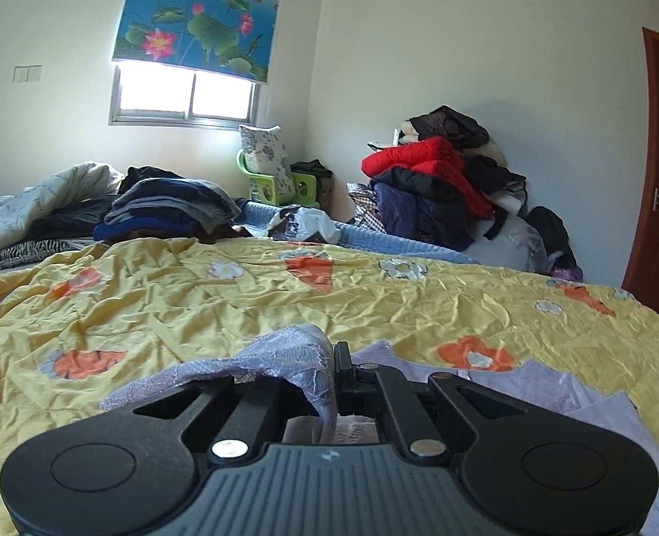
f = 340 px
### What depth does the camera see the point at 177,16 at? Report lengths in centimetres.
about 160.7 cm

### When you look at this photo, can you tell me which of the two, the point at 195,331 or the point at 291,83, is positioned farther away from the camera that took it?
the point at 291,83

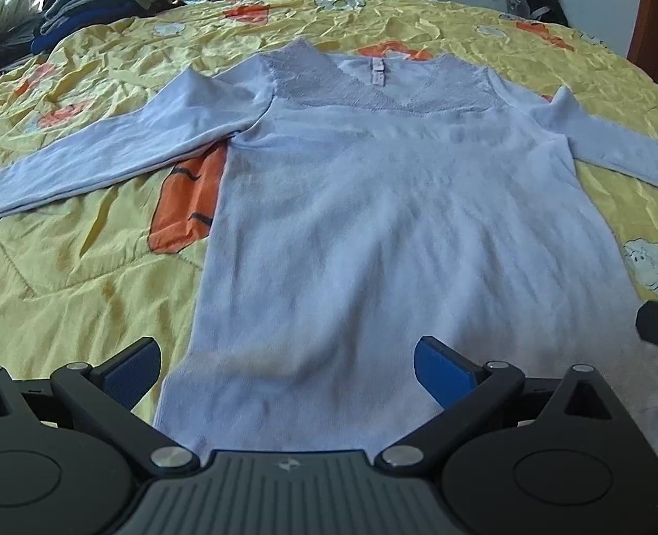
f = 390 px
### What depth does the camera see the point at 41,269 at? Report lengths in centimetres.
about 22.4 cm

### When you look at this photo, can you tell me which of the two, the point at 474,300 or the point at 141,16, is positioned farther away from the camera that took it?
the point at 141,16

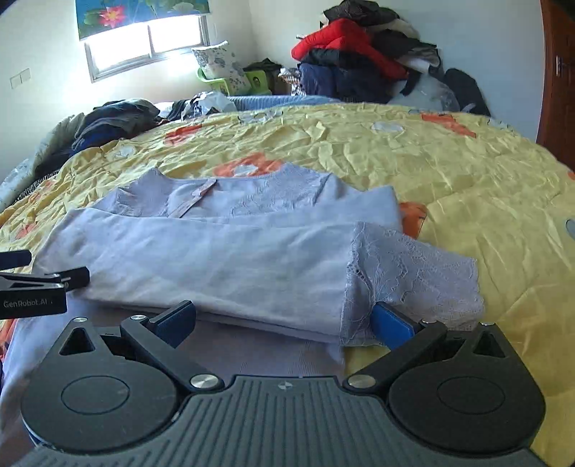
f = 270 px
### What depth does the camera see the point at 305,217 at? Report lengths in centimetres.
about 23.3 cm

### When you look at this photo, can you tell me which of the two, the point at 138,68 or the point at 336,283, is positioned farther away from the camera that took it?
the point at 138,68

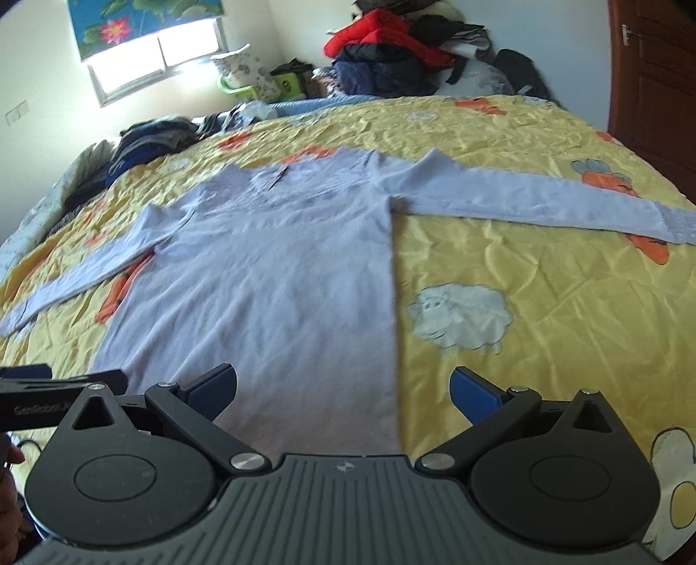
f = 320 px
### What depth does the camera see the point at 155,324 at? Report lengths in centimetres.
about 27.3 cm

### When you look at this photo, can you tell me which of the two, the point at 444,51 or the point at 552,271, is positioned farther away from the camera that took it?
the point at 444,51

